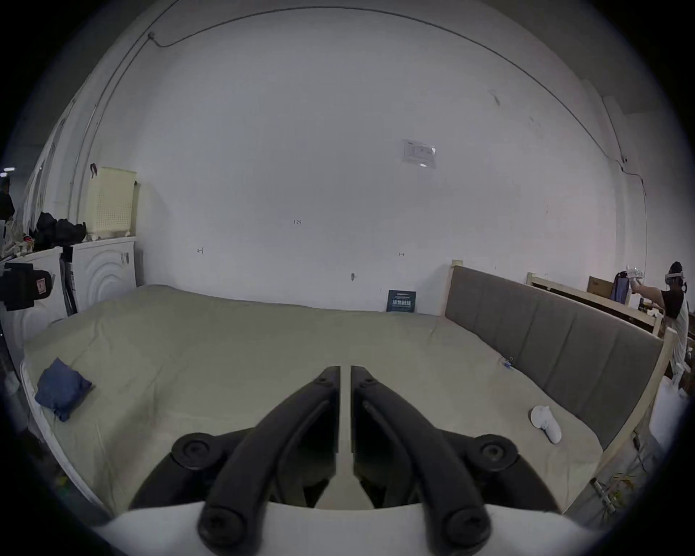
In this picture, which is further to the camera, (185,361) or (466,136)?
(466,136)

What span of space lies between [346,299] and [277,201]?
69.9 centimetres

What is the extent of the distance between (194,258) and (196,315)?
1.715ft

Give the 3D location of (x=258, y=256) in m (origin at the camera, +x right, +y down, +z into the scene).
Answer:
(-0.518, -0.130, 1.125)

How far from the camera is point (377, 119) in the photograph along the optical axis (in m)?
1.009

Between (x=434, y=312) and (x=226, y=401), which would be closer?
(x=226, y=401)

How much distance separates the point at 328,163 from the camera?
1052 millimetres

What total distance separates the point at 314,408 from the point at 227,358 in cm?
62.7

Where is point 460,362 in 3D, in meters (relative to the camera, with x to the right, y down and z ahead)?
(0.399, 0.295, 0.616)

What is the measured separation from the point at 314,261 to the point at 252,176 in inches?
25.15

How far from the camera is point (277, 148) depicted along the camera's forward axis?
1.012 m

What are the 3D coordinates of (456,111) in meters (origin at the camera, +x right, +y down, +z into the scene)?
(0.769, -1.182, 1.003)

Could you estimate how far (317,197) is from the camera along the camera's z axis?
1.086 m

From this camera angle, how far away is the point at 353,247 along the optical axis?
1.152m

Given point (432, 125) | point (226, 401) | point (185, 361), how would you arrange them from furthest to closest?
point (432, 125), point (185, 361), point (226, 401)

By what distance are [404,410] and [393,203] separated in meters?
1.181

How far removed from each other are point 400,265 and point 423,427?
3.860ft

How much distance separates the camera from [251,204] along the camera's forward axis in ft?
3.500

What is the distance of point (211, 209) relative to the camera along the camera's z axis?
3.445 feet

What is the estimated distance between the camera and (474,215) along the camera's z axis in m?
1.152

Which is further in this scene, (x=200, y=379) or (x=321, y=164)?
(x=321, y=164)

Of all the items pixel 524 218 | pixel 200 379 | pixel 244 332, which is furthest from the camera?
pixel 524 218

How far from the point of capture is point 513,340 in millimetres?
570
